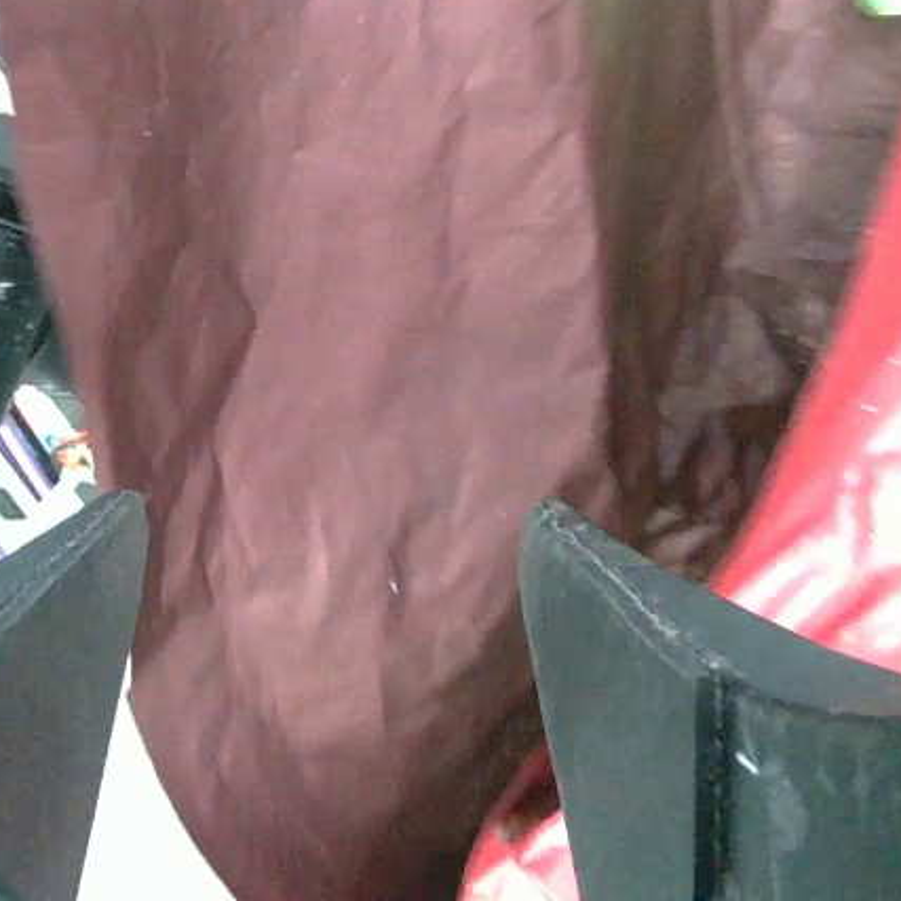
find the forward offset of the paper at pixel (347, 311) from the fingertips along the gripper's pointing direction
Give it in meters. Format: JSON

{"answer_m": 0.129}

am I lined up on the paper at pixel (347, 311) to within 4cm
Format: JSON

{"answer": false}

